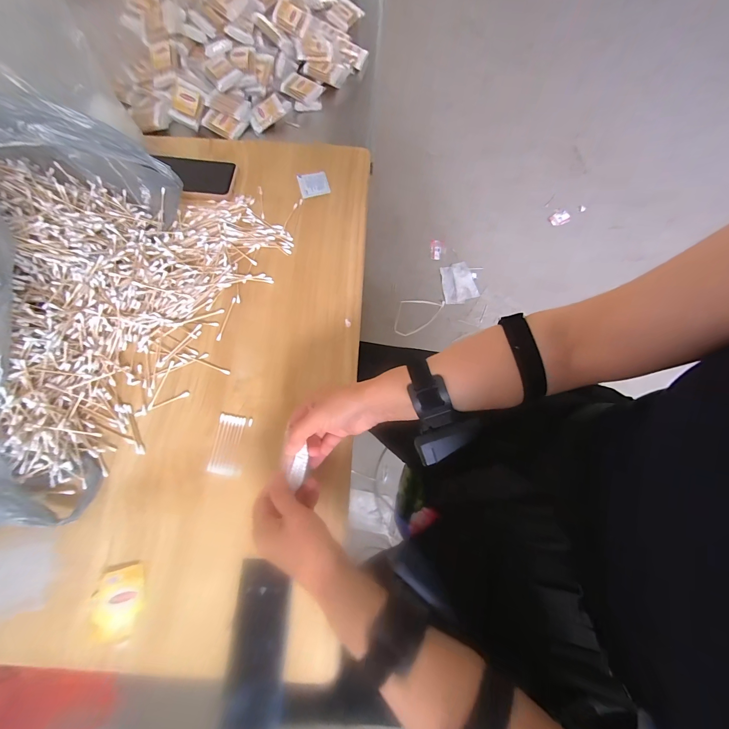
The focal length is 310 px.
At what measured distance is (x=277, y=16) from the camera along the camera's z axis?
2.254 ft

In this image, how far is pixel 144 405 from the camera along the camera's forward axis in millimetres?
422

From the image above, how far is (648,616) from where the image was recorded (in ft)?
0.91

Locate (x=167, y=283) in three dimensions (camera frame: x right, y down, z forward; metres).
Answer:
(-0.290, -0.120, 0.461)

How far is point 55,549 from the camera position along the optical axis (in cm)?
36.1

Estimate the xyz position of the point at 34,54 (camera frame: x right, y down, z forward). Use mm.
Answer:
(-455, -428, 433)

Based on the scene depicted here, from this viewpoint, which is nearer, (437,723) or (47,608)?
(437,723)

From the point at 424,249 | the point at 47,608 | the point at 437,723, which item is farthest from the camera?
the point at 424,249

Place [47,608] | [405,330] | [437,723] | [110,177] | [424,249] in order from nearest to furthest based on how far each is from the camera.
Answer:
[437,723], [47,608], [110,177], [405,330], [424,249]

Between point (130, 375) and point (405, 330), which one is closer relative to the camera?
point (130, 375)

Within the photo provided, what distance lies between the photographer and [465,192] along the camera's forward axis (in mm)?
1252

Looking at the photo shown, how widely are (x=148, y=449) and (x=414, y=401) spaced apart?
0.35 m

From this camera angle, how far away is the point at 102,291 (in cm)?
43.6

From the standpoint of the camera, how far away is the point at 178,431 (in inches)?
16.34

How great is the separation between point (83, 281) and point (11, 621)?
405mm

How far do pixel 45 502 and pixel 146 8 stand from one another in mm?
930

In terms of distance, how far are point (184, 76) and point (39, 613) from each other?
91.2 centimetres

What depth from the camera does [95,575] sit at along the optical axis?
14.15 inches

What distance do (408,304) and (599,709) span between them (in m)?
0.95

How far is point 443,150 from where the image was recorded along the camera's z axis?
133.2 cm

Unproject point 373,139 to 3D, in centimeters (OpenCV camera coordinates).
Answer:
(3.3, -82.6, 115.2)

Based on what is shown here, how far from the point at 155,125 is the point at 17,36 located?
23.2 centimetres

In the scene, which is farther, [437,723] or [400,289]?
[400,289]
